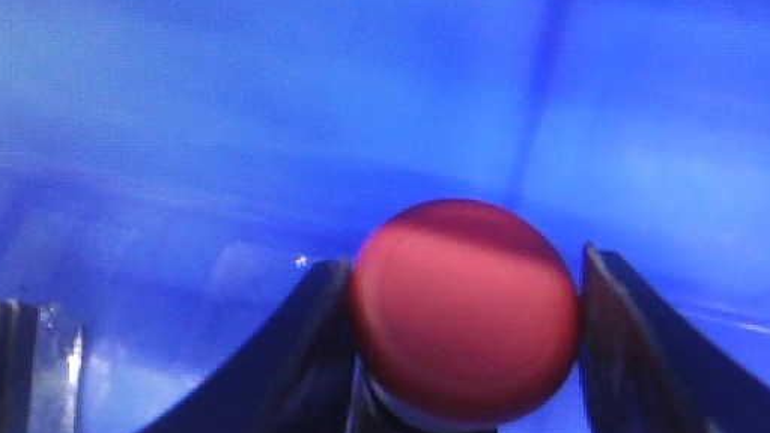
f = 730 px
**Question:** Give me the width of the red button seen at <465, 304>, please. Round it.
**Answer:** around 3 centimeters

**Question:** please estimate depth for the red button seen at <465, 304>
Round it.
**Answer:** around 11 centimeters

